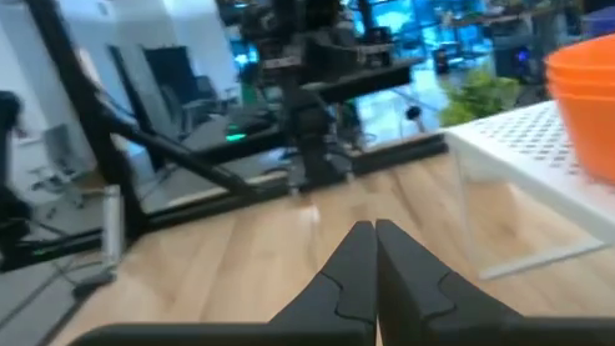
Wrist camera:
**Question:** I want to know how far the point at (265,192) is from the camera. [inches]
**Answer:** 30.4 inches.

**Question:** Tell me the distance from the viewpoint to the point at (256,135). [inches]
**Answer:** 44.7 inches.

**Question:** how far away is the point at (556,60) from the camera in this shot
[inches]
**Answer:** 8.2 inches.

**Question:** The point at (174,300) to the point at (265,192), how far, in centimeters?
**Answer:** 29.0 centimeters.

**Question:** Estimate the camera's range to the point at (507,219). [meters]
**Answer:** 0.471 meters.

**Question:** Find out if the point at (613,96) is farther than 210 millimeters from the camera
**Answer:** No.

